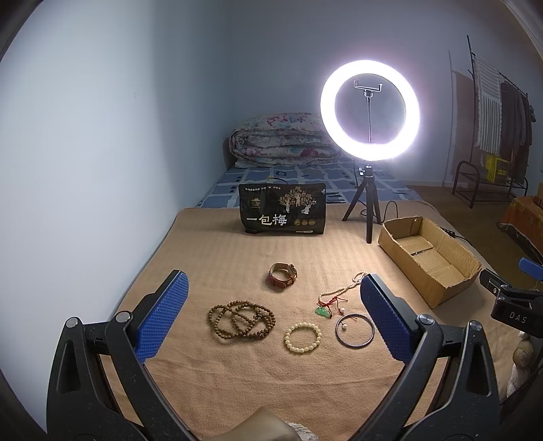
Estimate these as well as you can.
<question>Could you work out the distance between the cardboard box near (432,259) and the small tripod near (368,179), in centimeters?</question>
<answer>~27.8 cm</answer>
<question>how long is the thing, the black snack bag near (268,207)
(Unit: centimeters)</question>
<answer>~23.3 cm</answer>
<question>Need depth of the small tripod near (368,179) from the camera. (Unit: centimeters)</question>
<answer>~51.2 cm</answer>
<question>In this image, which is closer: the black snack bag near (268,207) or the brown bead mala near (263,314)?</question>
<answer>the brown bead mala</answer>
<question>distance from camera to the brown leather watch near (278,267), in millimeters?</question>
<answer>~451 mm</answer>
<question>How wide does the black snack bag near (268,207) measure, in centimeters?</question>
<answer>~12.8 cm</answer>
